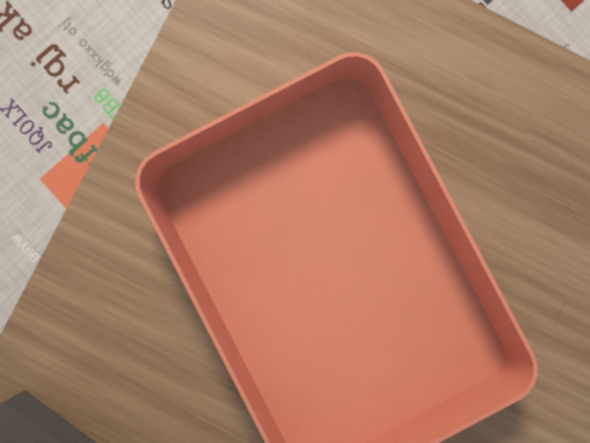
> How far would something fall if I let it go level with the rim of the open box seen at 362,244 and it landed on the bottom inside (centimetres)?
3.4 cm.
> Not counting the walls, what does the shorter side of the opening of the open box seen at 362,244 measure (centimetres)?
11.0 cm.
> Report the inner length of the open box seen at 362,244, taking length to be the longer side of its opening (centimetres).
15.6 cm.
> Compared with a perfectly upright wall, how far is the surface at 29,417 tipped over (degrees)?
0 deg.
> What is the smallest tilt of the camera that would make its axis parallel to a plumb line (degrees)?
2 deg.
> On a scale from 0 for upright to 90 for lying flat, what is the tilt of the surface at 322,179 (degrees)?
90 deg.
